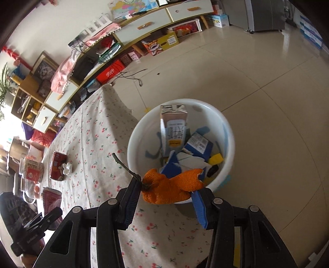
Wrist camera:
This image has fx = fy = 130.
In the comparison between the bin at pixel x=179, y=102 and the orange peel at pixel x=171, y=190, the closer to the camera is the orange peel.
Relative to the camera, the spot at x=184, y=250 sits at a depth of 6.8 inches.
Comparing the spot at x=197, y=232 with the spot at x=189, y=53, the nearer to the camera is the spot at x=197, y=232.
